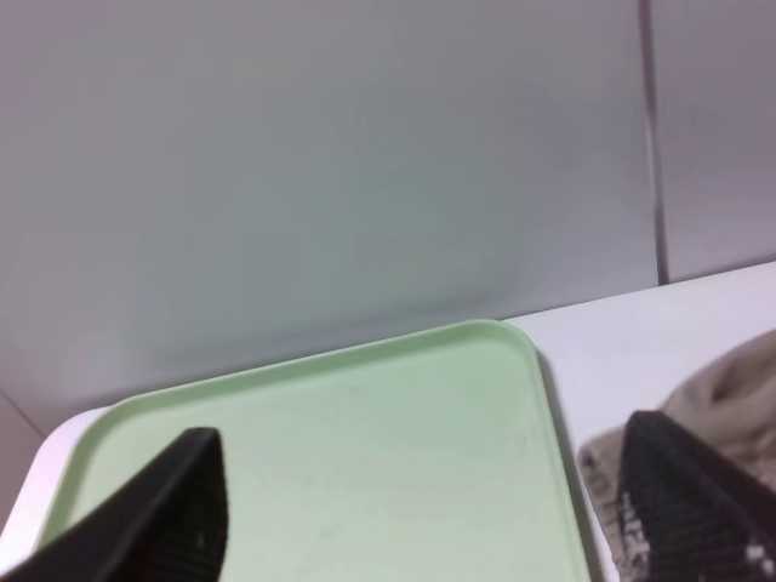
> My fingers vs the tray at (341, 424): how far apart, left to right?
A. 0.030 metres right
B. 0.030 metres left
B. 0.030 metres left
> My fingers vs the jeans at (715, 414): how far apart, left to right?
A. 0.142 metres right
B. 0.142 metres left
A. 0.142 metres right
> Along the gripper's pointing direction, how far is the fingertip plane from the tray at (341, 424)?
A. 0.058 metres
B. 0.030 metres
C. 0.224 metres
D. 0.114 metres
C. 0.224 metres
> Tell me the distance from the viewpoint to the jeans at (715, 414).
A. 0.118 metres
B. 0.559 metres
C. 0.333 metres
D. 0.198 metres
C. 0.333 metres
